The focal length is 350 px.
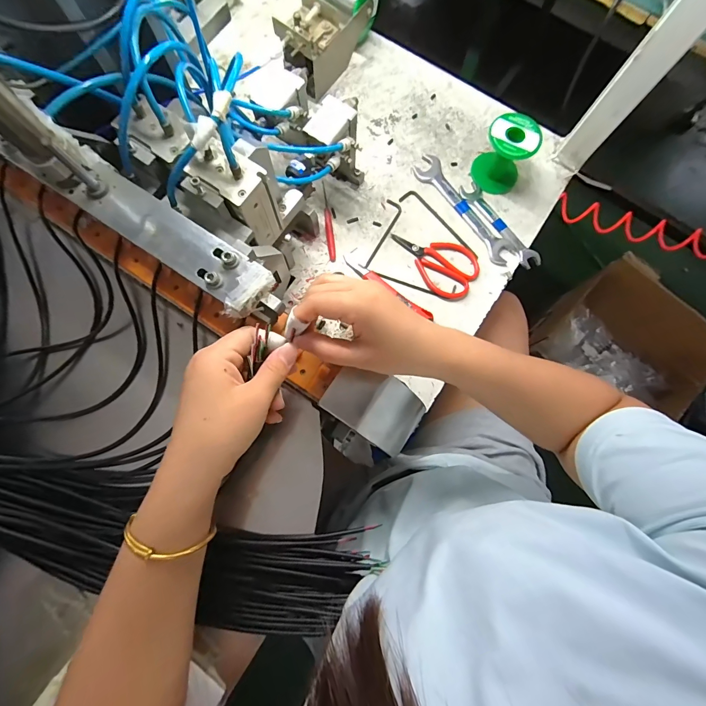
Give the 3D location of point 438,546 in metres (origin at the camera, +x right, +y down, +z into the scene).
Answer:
(0.063, 0.142, 0.256)

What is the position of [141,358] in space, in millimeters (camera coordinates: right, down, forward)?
(-208, 5, 342)

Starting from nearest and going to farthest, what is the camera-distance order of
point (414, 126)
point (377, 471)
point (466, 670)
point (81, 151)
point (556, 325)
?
1. point (466, 670)
2. point (81, 151)
3. point (377, 471)
4. point (414, 126)
5. point (556, 325)

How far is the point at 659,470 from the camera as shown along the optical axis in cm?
23.3

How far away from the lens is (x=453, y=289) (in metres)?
0.485

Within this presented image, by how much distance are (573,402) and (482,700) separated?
237mm

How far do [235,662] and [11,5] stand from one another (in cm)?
54.8

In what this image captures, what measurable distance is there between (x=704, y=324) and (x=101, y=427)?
1.255m

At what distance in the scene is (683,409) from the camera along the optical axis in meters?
1.051

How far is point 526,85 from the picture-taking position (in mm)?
1174

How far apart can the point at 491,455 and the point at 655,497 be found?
296 mm

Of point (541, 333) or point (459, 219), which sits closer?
point (459, 219)

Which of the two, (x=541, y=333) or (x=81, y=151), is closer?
(x=81, y=151)

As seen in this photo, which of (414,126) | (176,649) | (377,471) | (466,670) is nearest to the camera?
(466,670)

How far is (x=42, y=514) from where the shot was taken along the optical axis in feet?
0.964

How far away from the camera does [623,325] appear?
1.036 metres

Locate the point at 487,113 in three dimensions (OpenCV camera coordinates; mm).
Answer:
(211, -375, 544)

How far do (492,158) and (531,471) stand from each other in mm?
472

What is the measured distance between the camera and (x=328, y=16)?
0.475m

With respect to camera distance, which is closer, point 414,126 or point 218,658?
point 218,658

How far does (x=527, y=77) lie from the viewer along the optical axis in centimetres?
115.5

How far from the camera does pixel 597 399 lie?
0.320 m
